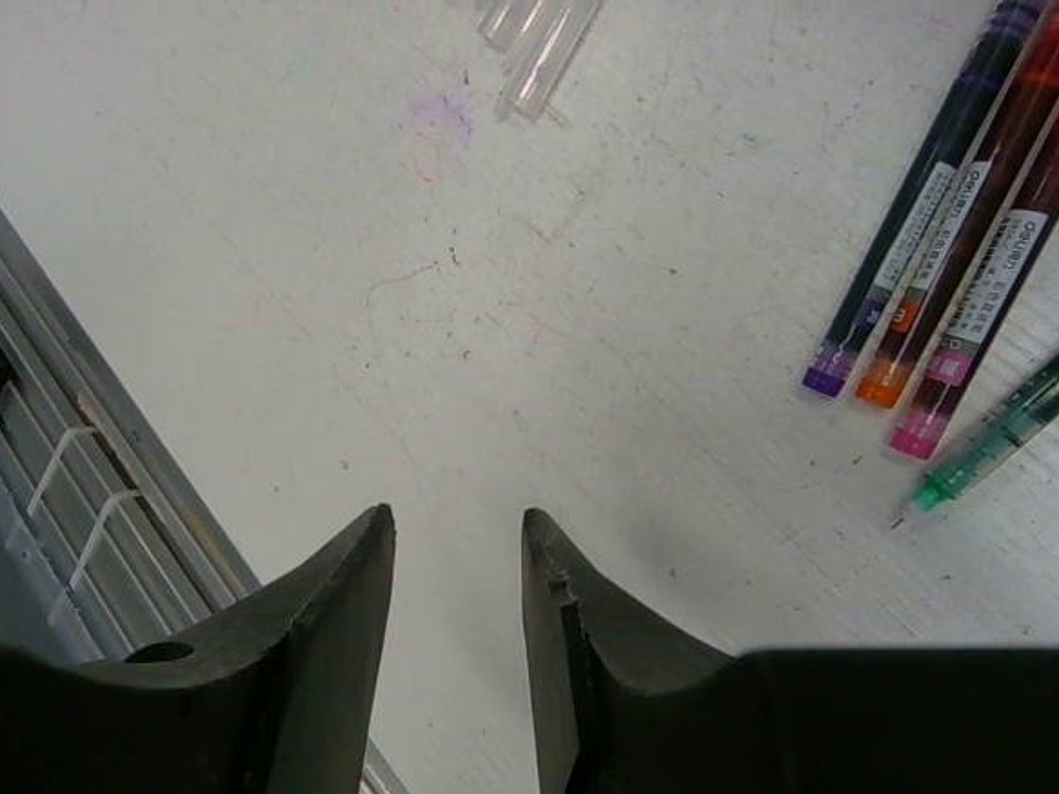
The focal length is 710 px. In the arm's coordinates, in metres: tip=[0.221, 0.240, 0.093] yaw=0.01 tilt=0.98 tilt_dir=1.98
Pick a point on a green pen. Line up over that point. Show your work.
Green pen: at (1036, 404)
Spot straight below the gripper: (594, 498)
Offset right in the picture ≈ 0.107 m
Offset up in the picture ≈ 0.028 m
Picture right, in the arm's axes = (cos(yaw), sin(yaw)) = (cos(0.01), sin(0.01)) = (1.000, 0.010)
Picture up, in the arm's axes = (-sin(yaw), cos(yaw)) = (-0.010, 1.000)
Move = offset right * picture right + offset up * picture up = 0.107 * (1.000, 0.010) + 0.028 * (-0.010, 1.000) = (0.107, 0.029) m
Target = tip + move = (0.221, 0.240) + (0.107, 0.029) = (0.328, 0.269) m
Length of the move = sqrt(0.107^2 + 0.029^2) = 0.111 m
Lined up to begin with (within 0.02 m)? 0.111 >= 0.02, so no
